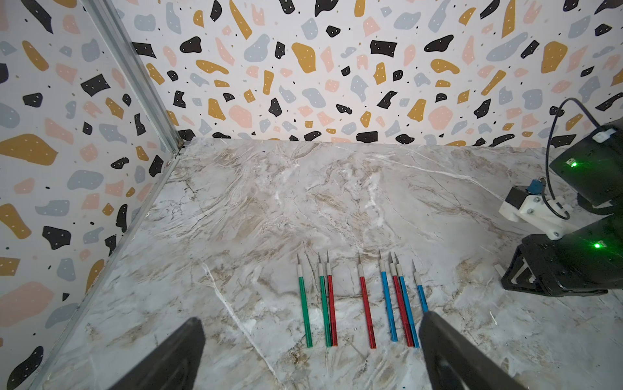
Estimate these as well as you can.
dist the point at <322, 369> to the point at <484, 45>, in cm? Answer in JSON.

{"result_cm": 61}

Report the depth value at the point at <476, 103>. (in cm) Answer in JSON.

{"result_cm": 51}

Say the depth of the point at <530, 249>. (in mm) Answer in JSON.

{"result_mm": 282}

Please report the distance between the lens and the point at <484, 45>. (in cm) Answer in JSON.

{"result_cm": 43}

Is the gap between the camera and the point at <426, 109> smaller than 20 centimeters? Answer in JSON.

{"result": false}

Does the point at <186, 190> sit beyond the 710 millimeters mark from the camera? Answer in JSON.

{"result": false}

